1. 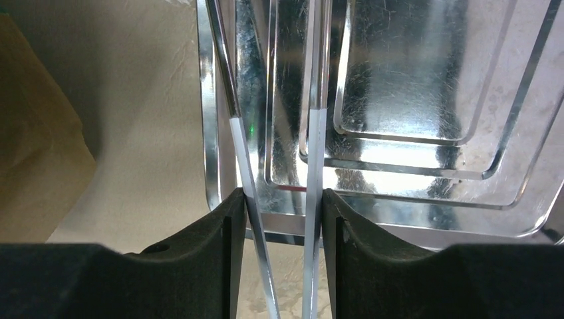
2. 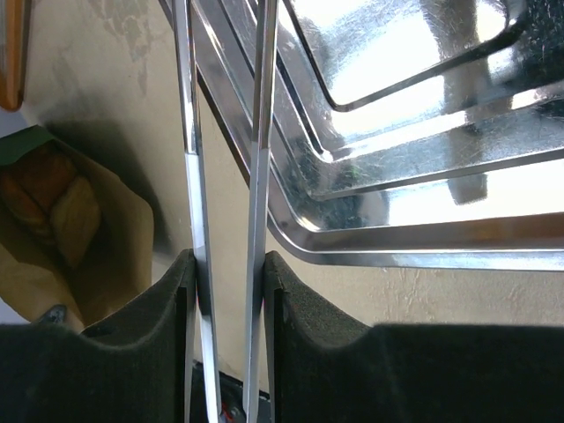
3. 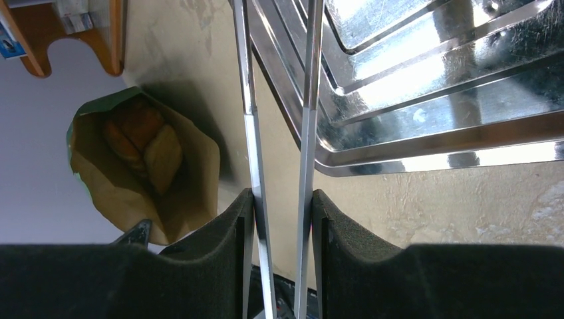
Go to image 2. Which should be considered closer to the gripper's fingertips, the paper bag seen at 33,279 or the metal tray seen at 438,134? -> metal tray
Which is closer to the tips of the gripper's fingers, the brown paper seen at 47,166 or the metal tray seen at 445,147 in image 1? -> metal tray
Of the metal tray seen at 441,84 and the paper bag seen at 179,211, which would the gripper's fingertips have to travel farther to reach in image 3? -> paper bag
